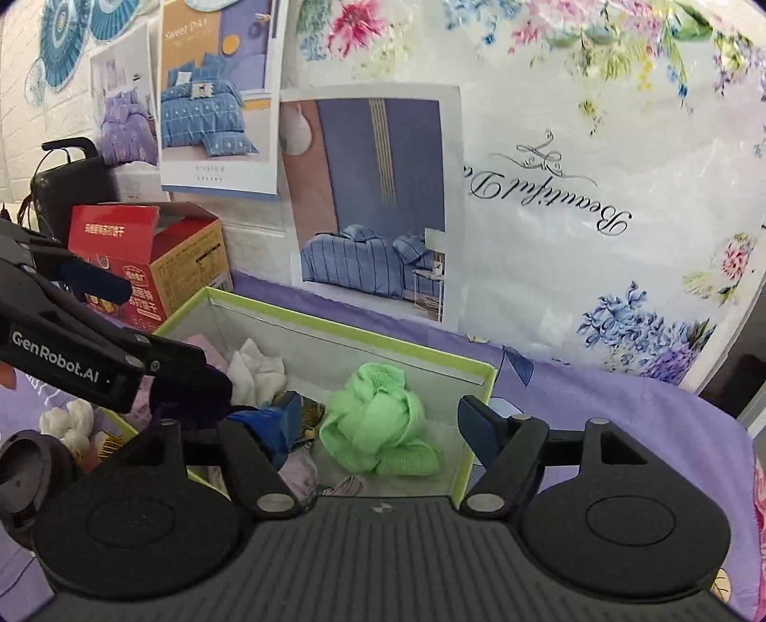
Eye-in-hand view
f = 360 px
the light green cloth seen at column 373, row 426 breadth (m) = 0.077
the light green cloth seen at column 373, row 426 camera distance (m) = 0.248
the green-rimmed cardboard box seen at column 320, row 353 z-depth (m) = 0.303
